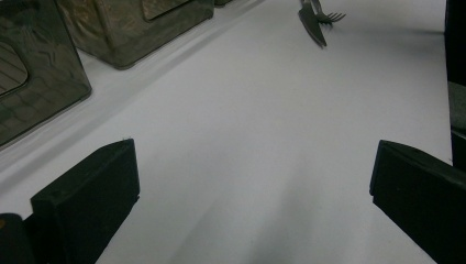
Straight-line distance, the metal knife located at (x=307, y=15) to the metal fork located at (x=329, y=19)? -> Straight line: 1.1 inches.
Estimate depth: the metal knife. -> The metal knife sits about 12.4 inches away.
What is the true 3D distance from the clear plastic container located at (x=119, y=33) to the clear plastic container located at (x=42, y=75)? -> About 2.6 inches, straight-line.
